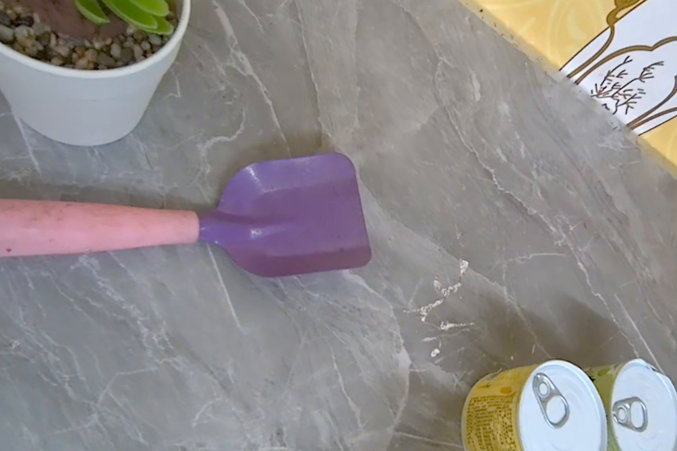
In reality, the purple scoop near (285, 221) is 7cm wide.
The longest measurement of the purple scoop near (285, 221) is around 10cm.
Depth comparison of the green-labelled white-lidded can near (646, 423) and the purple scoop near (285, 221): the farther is the green-labelled white-lidded can.
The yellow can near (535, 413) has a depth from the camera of 33cm.
